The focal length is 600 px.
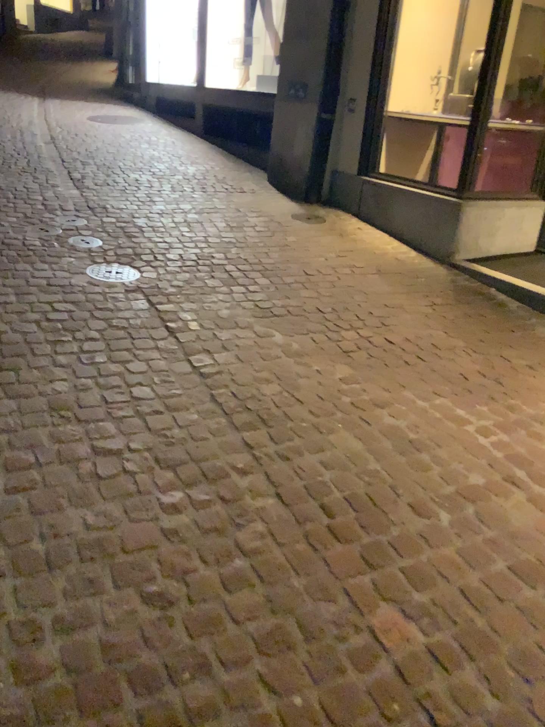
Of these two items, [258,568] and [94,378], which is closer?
[258,568]

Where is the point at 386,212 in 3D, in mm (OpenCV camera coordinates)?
(928, -1154, 4848)

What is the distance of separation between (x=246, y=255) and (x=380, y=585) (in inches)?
106

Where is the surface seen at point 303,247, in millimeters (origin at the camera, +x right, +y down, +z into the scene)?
(232, -779, 4301)

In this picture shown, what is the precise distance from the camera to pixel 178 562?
5.48ft

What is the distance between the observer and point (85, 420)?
2.17 metres

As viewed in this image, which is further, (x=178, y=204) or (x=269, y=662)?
(x=178, y=204)

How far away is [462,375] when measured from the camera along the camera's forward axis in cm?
289

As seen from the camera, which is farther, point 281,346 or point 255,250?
point 255,250

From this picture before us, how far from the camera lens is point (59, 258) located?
350 cm

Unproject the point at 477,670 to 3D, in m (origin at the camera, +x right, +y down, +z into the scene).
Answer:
(0.51, 0.78, 1.49)

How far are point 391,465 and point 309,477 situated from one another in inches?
12.9

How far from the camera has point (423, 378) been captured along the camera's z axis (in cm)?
281

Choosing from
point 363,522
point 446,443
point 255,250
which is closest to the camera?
point 363,522

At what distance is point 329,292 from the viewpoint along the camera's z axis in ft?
12.0

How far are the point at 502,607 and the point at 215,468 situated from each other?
0.97m

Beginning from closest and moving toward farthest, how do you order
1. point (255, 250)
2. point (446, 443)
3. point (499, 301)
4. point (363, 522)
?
point (363, 522) < point (446, 443) < point (499, 301) < point (255, 250)

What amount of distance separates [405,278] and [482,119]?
4.00 ft

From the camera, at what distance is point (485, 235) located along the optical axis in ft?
14.3

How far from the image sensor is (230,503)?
191 cm

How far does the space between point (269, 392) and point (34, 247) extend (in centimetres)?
194

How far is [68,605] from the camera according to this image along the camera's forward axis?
1500 mm

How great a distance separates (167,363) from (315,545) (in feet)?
3.73
